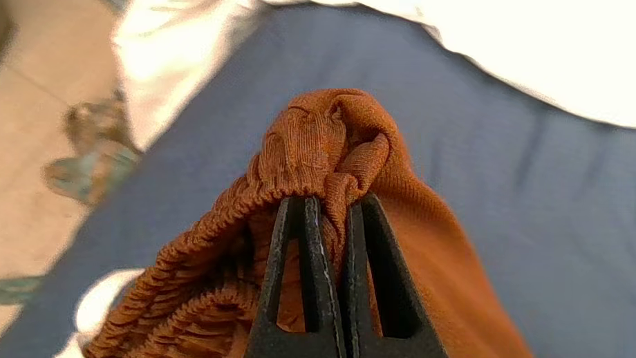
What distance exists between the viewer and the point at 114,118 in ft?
3.191

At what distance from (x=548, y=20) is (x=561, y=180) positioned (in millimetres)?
159

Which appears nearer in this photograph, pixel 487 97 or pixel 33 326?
pixel 33 326

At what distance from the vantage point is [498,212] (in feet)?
1.212

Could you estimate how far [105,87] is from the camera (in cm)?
108.3

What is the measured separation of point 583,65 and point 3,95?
43.17 inches

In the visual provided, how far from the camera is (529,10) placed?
0.450 meters

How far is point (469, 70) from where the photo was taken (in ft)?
1.401

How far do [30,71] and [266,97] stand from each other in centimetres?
95.7

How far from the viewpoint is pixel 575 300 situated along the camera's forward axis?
14.05 inches

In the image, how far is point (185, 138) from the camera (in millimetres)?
310

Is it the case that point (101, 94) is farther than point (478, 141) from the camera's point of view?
Yes

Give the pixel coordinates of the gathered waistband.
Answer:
(288, 157)

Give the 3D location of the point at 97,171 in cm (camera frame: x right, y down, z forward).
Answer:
(-47.3, -1.7, 93.3)

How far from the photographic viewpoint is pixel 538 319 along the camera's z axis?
0.341m

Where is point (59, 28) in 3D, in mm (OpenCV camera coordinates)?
(-653, -379, 1114)

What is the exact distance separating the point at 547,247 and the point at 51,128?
100.9 cm

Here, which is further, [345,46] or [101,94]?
[101,94]
